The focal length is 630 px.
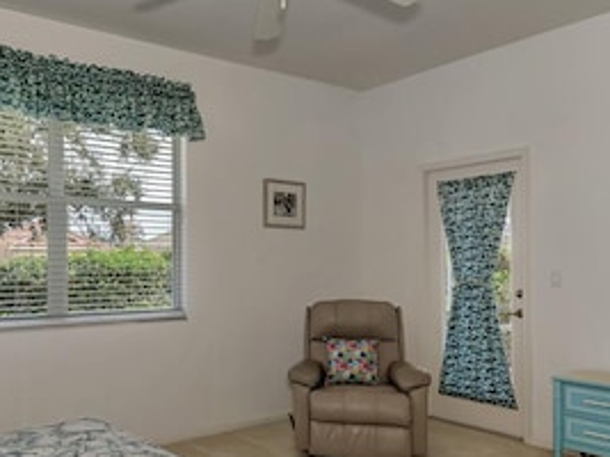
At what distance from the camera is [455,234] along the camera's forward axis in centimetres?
501

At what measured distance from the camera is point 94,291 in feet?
13.1

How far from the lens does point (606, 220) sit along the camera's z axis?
166 inches

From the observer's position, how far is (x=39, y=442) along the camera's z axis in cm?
219

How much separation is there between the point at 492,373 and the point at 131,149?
302 cm

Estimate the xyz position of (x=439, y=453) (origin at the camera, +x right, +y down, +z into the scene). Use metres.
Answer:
(0.83, 1.45, 4.15)

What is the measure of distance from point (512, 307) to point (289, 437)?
1815 millimetres

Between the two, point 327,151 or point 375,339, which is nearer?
point 375,339

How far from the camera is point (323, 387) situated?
162 inches

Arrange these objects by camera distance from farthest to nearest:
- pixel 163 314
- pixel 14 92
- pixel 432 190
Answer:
pixel 432 190 → pixel 163 314 → pixel 14 92

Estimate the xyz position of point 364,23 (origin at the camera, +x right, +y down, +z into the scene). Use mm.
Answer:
(333, -1260, 4087)

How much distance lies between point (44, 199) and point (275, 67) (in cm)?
206

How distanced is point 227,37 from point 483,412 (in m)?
3.21

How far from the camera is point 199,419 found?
438cm

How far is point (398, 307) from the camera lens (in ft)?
16.1

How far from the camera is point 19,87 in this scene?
3.54m

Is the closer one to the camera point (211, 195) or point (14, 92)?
point (14, 92)

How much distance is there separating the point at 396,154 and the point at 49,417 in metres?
3.37

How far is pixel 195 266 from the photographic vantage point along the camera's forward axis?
443 centimetres

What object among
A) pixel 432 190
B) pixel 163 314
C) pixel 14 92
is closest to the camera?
pixel 14 92

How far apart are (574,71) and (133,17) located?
2.81 meters

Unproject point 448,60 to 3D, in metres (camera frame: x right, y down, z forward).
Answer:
(1.02, -1.23, 4.97)

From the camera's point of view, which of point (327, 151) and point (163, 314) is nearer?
point (163, 314)
